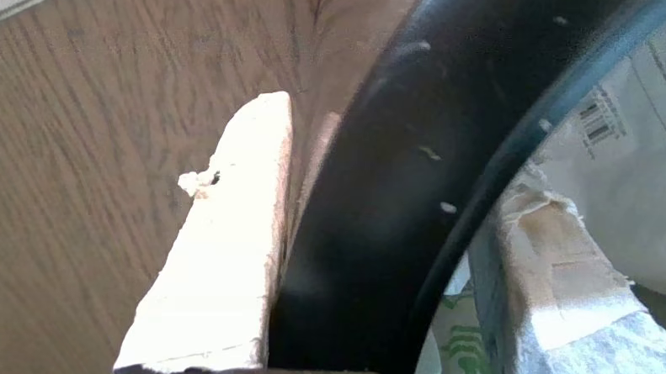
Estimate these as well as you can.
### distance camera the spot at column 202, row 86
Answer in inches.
16.3 inches

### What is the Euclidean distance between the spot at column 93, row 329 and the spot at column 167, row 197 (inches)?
6.1 inches

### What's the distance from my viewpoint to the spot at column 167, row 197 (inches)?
17.7 inches

